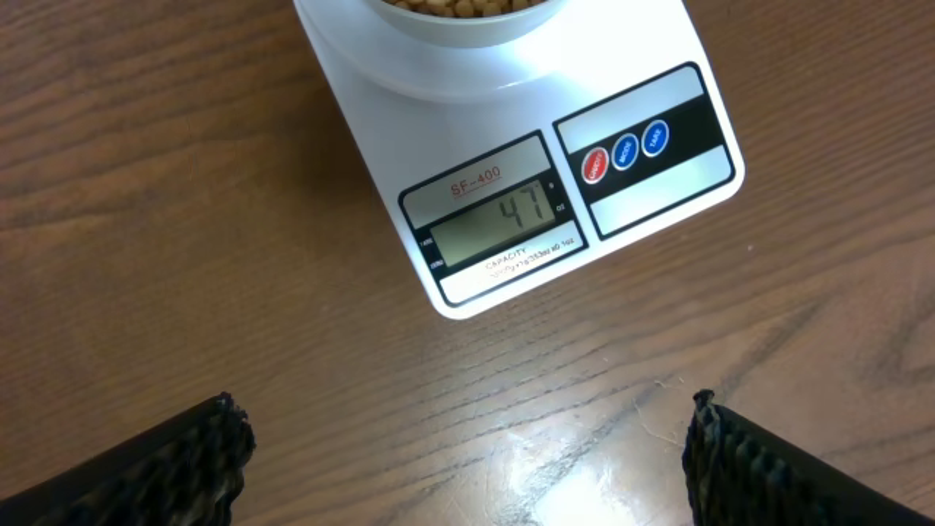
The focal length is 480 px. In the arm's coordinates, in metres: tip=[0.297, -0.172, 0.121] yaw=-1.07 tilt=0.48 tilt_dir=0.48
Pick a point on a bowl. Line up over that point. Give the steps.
Bowl: at (465, 28)
Spot straight below the gripper: (464, 341)
Gap right in the picture ≈ -0.002 m
Gap up in the picture ≈ 0.107 m
Picture right, in the arm's axes = (cos(yaw), sin(yaw)) = (cos(-1.07), sin(-1.07)) = (0.480, -0.877)
Picture up, in the arm's axes = (-sin(yaw), cos(yaw)) = (0.877, 0.480)
Move = gap right × picture right + gap up × picture up = -0.002 × (0.480, -0.877) + 0.107 × (0.877, 0.480) = (0.093, 0.053) m
Target = tip + move = (0.297, -0.172) + (0.093, 0.053) = (0.390, -0.119) m
Distance to move = √(0.093² + 0.053²) = 0.107 m
Lined up already (within 0.02 m)? 0.107 ≥ 0.02, so no
